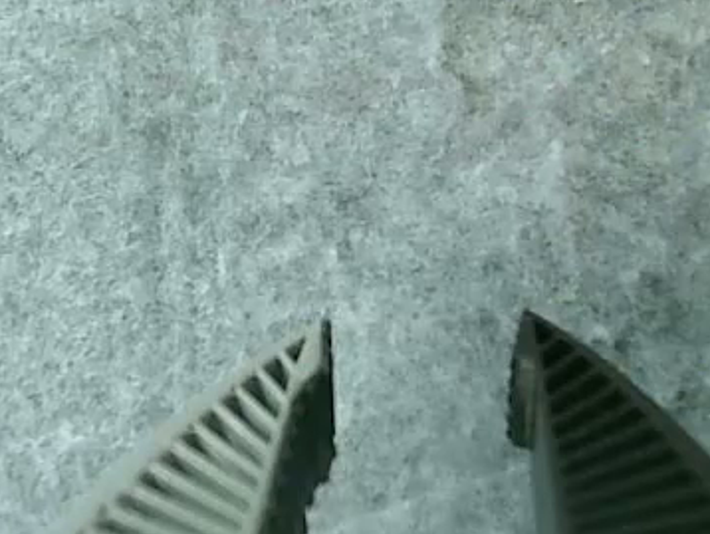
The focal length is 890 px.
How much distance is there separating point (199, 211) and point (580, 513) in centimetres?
11.5

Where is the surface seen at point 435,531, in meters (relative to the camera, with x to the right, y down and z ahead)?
(0.014, 0.045, 0.155)

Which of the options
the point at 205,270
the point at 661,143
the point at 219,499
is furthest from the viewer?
the point at 205,270

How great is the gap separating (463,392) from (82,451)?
7.7cm

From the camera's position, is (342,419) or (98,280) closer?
(342,419)

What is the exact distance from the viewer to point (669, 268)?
0.15 meters

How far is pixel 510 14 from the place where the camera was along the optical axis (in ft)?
0.56

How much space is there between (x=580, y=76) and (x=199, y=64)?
8.0cm

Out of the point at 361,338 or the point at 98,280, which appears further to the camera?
the point at 98,280

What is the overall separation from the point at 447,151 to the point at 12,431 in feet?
0.34

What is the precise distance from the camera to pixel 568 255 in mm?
159

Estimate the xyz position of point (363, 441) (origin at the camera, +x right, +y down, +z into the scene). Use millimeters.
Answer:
(2, 31, 163)

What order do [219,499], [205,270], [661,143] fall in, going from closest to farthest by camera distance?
[219,499] < [661,143] < [205,270]

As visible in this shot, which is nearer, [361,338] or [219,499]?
[219,499]

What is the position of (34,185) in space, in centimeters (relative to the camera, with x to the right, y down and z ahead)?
(-6.9, -1.8, 19.7)

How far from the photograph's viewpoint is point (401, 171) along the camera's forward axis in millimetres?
172

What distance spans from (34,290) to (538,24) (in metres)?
0.12

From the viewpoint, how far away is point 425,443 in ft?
0.52

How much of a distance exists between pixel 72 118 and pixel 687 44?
129 mm

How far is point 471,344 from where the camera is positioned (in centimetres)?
16.1

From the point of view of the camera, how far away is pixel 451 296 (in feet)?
0.54

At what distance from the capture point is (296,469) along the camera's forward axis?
108 millimetres

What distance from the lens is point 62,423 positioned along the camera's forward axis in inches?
7.25
